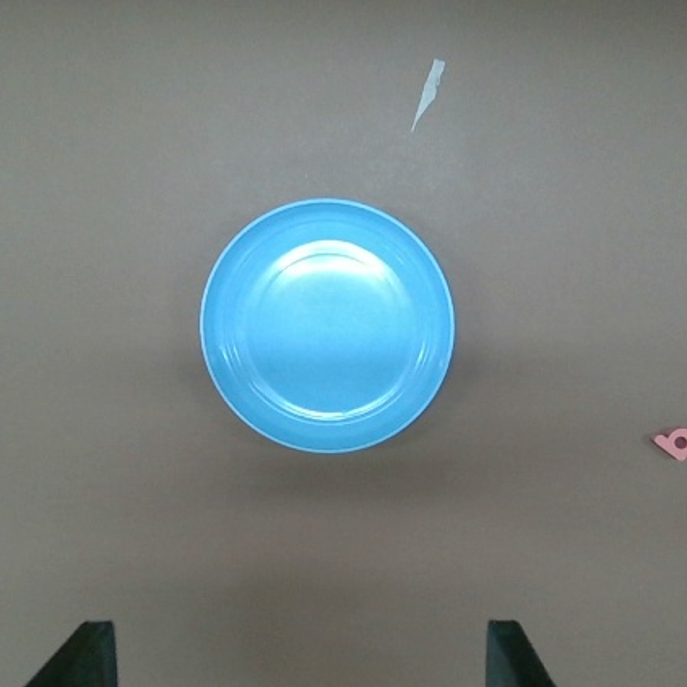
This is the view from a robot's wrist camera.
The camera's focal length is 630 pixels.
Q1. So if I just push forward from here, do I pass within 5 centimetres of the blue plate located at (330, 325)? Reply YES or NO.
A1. NO

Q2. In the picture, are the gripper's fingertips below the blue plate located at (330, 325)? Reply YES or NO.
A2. YES

